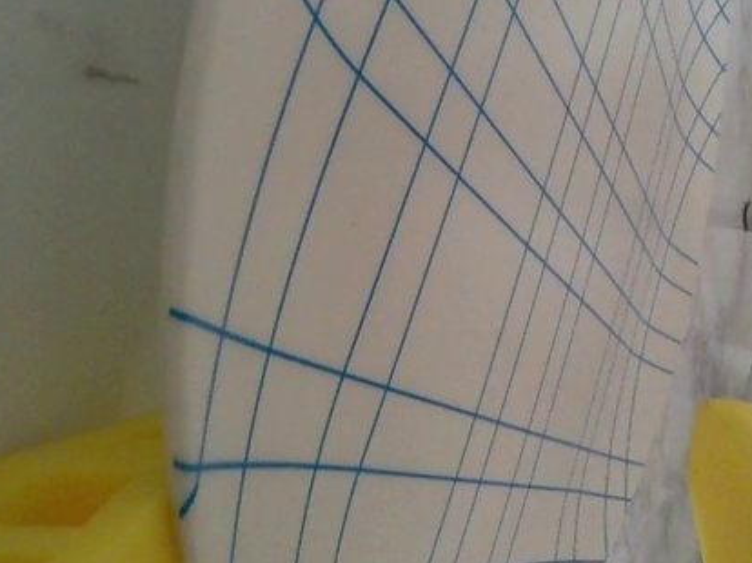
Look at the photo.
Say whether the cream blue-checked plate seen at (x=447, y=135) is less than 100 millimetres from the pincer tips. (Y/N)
Y
